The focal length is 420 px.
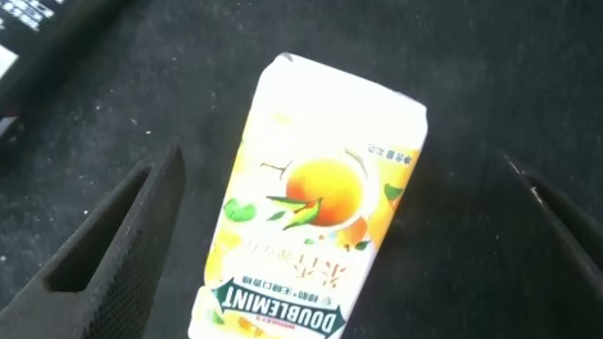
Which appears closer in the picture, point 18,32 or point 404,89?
point 18,32

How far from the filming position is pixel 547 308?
0.092m

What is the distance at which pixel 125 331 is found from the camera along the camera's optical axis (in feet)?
0.279

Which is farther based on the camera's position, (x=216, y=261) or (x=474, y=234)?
(x=474, y=234)

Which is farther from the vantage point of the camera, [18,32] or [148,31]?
[148,31]

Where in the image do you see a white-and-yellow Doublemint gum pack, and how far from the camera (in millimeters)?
(313, 249), 103 millimeters

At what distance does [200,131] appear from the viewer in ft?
0.442

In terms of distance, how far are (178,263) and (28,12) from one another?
0.089 metres

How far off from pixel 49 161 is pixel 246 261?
0.082 meters

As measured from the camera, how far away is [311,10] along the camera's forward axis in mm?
123

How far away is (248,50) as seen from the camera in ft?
0.417

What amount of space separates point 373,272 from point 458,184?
0.043 meters

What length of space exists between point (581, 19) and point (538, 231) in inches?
2.70

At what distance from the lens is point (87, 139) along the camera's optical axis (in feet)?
0.447

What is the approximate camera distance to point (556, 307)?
89 mm

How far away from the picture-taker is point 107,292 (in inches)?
3.06

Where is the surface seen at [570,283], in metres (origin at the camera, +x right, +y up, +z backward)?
(0.055, -0.023, -0.084)

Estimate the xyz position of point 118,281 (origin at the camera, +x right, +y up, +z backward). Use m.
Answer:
(-0.037, -0.023, -0.083)
